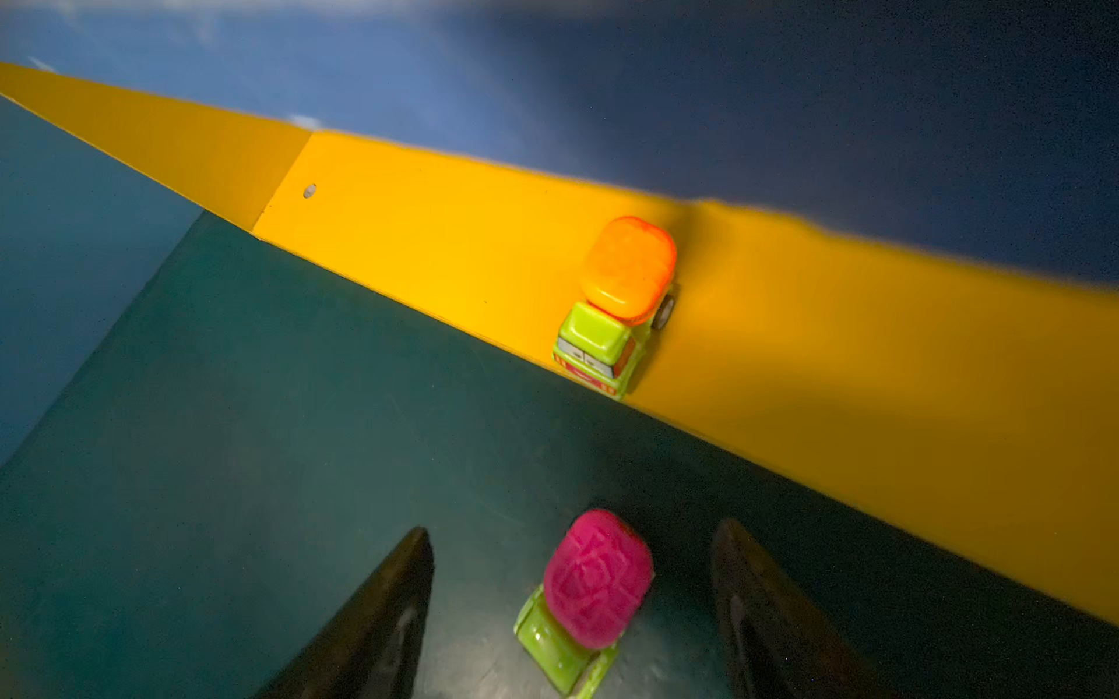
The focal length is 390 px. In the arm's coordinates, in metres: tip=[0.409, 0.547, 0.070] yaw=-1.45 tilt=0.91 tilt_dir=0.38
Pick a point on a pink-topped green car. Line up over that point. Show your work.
Pink-topped green car: at (595, 578)
Going straight down, the gripper lands at: (579, 547)
Gap right in the picture ≈ 0.004 m
Gap up in the picture ≈ -0.007 m
Picture right, in the arm's axes = (cos(yaw), sin(yaw)) = (cos(-1.45), sin(-1.45)) = (0.121, -0.993)
Picture up, in the arm's axes = (-sin(yaw), cos(yaw)) = (0.993, 0.121)
Move = gap right × picture right + gap up × picture up = 0.004 × (0.121, -0.993) + (-0.007) × (0.993, 0.121) = (-0.006, -0.005) m
Goal = tip + move = (0.409, 0.547) + (-0.006, -0.005) = (0.403, 0.542) m
Distance to move = √((-0.006)² + (-0.005)²) = 0.008 m
Lined up before moving (within 0.02 m)? 0.008 < 0.02, so yes
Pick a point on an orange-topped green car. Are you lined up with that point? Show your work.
Orange-topped green car: at (627, 272)
Going straight down, the gripper lands at: (579, 547)
Gap right in the picture ≈ 0.020 m
Gap up in the picture ≈ 0.072 m
Picture right, in the arm's axes = (cos(yaw), sin(yaw)) = (cos(-1.45), sin(-1.45)) = (0.121, -0.993)
Picture up, in the arm's axes = (-sin(yaw), cos(yaw)) = (0.993, 0.121)
Move = gap right × picture right + gap up × picture up = 0.020 × (0.121, -0.993) + 0.072 × (0.993, 0.121) = (0.074, -0.011) m
Goal = tip + move = (0.409, 0.547) + (0.074, -0.011) = (0.483, 0.536) m
Distance to move = √(0.074² + (-0.011)²) = 0.075 m
Lined up (within 0.02 m)? 0.075 ≥ 0.02, so no
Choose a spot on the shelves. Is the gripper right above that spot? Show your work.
Shelves: at (423, 243)
Going straight down, the gripper lands at: (579, 547)
Gap right in the picture ≈ -0.086 m
Gap up in the picture ≈ 0.125 m
Picture right, in the arm's axes = (cos(yaw), sin(yaw)) = (cos(-1.45), sin(-1.45)) = (0.121, -0.993)
Picture up, in the arm's axes = (-sin(yaw), cos(yaw)) = (0.993, 0.121)
Move = gap right × picture right + gap up × picture up = -0.086 × (0.121, -0.993) + 0.125 × (0.993, 0.121) = (0.114, 0.101) m
Goal = tip + move = (0.409, 0.547) + (0.114, 0.101) = (0.523, 0.648) m
Distance to move = √(0.114² + 0.101²) = 0.152 m
Lined up (within 0.02 m)? 0.152 ≥ 0.02, so no
